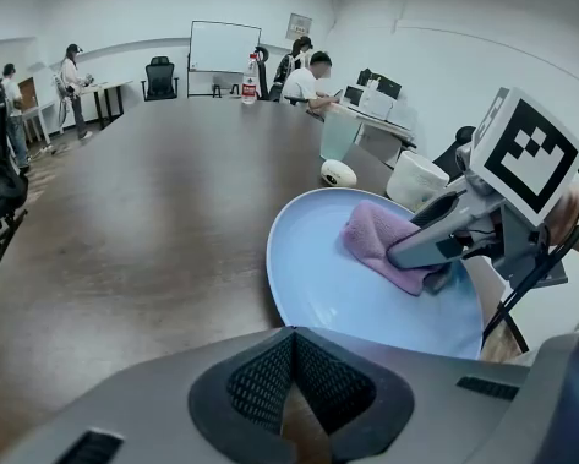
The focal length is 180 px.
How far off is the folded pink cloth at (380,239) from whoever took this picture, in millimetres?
Approximately 188 millimetres.
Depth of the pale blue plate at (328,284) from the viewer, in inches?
It's 6.7 inches away.
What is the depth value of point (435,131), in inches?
Maybe 68.6 inches.
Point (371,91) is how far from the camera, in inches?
Around 57.1 inches.
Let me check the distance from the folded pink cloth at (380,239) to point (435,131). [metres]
Looks like 2.577 metres.
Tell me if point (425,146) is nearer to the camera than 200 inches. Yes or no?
Yes.
